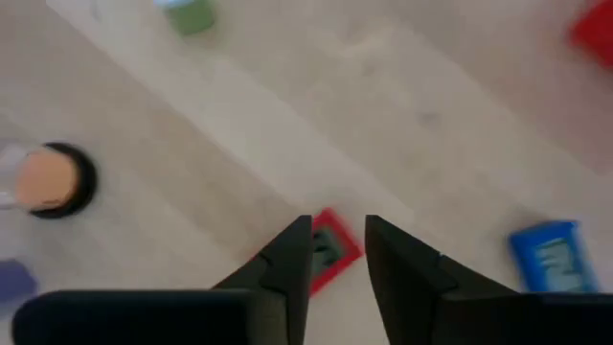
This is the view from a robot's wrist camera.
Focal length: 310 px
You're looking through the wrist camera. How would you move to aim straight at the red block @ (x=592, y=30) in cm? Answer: 17.2 right; 7.3 up
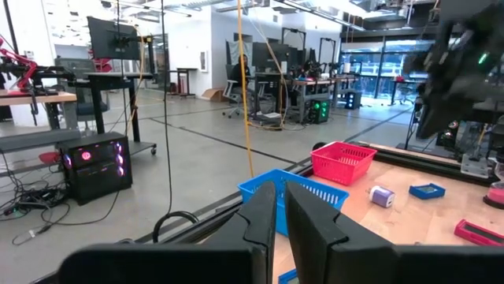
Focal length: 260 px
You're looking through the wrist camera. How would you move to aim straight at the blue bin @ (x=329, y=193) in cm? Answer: 11.9 right; 17.3 down
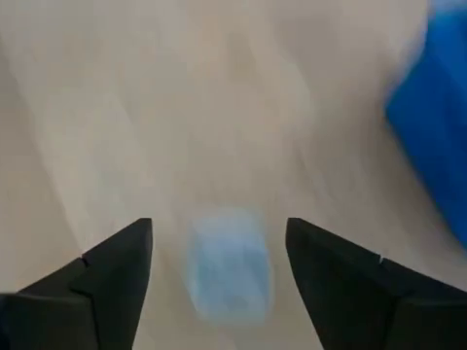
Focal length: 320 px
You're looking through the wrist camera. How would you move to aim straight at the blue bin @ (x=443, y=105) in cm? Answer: 8.6 right; 3.9 up
